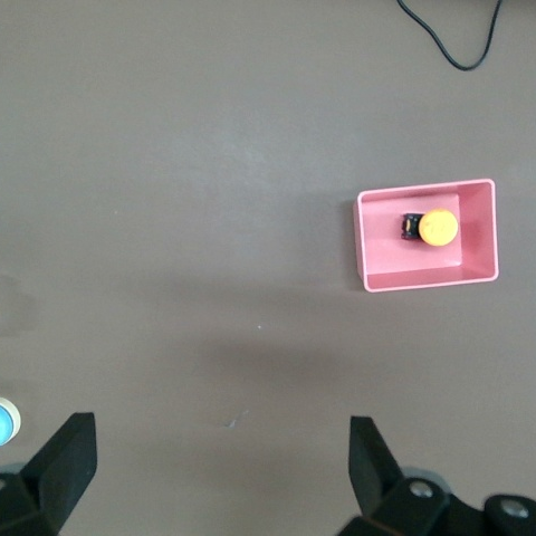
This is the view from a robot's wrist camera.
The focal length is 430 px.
> If a marble started at the yellow button at pixel <439, 223> and rolled straight toward the left edge of the photo, would it cross the photo's centre line?
a) no
b) yes
b
> In a left-right mirrored copy of this photo, which side shows the yellow button at pixel <439, 223>, right or left?
a) left
b) right
a
